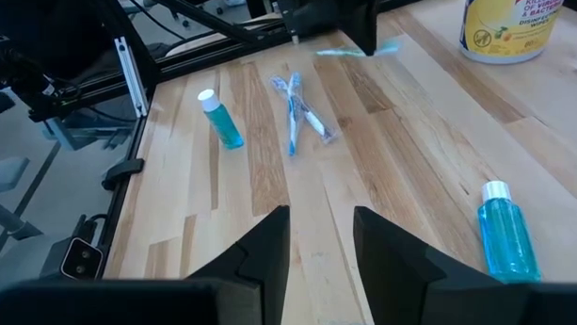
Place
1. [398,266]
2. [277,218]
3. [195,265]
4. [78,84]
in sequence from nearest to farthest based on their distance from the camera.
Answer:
[398,266], [277,218], [195,265], [78,84]

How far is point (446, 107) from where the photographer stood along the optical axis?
1.297 feet

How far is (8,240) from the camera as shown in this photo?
2.814 ft

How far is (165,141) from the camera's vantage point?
19.88 inches

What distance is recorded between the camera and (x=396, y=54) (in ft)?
1.667

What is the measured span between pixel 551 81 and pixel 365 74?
239mm

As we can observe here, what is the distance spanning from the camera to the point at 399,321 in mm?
68

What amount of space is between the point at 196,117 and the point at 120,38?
0.222 m

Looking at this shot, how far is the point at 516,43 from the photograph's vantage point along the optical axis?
39.4 cm

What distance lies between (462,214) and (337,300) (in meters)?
0.147

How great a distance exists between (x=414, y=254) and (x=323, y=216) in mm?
267

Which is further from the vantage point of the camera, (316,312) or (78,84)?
(78,84)

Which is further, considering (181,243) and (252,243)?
(181,243)

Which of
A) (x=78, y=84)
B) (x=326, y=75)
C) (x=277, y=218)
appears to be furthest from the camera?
(x=78, y=84)

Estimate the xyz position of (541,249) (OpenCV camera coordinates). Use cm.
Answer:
(21.6, 7.4, 25.4)

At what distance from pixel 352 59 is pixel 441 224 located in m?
0.338

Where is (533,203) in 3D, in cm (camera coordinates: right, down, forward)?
(23.2, 3.8, 28.3)

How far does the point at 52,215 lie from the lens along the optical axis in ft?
5.883

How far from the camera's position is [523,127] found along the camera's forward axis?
34.4 centimetres

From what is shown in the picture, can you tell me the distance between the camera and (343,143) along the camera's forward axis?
39.9 centimetres

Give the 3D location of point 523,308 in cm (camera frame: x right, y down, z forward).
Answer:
(2.8, 1.7, 3.5)

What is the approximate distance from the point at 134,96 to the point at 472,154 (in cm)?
56.5

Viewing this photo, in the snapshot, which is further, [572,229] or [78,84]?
[78,84]
